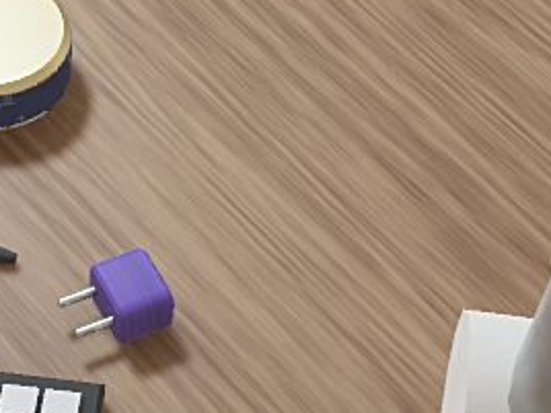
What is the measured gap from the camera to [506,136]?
3.395ft

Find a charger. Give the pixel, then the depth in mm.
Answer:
(126, 296), 919 mm

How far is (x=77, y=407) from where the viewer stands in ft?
2.918

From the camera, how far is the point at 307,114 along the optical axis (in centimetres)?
103.4

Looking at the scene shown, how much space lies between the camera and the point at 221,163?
1.008 metres
